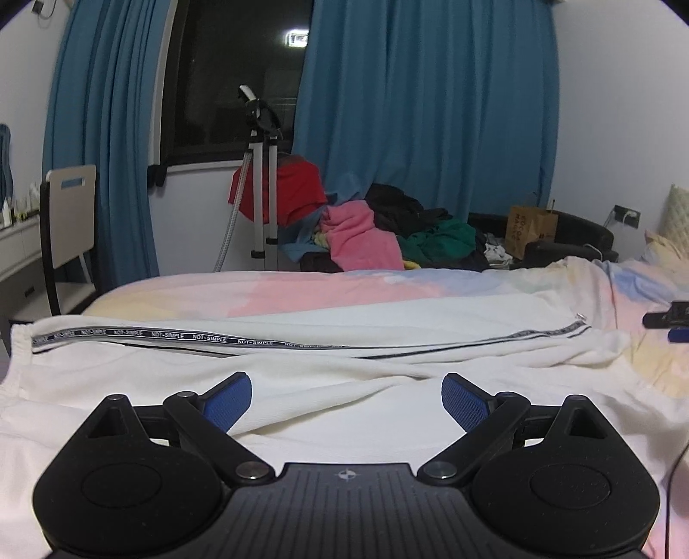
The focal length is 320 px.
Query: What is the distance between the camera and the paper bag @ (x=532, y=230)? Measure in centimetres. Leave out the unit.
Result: 145
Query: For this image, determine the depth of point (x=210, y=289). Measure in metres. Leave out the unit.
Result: 0.54
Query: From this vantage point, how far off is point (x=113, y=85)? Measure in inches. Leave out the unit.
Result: 43
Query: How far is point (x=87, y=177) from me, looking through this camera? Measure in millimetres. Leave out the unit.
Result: 910
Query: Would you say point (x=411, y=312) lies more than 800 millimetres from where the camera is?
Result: No.
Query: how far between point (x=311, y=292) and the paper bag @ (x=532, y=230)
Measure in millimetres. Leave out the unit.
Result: 1401
